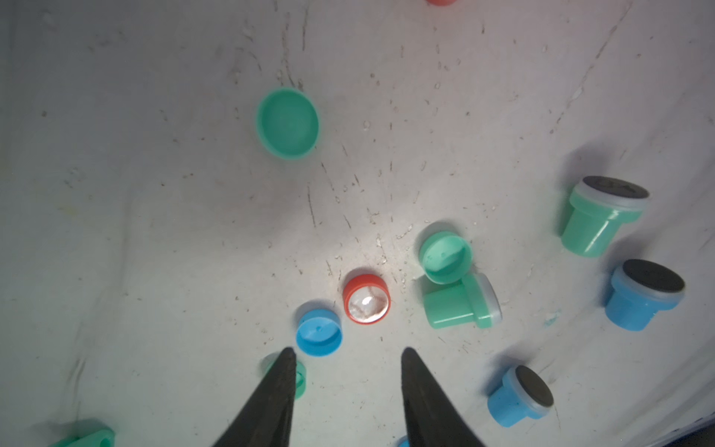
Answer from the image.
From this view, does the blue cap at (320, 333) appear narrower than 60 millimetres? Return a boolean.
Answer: true
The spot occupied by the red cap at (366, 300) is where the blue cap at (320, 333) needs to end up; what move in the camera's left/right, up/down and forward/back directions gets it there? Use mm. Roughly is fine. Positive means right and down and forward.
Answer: 27, -21, -12
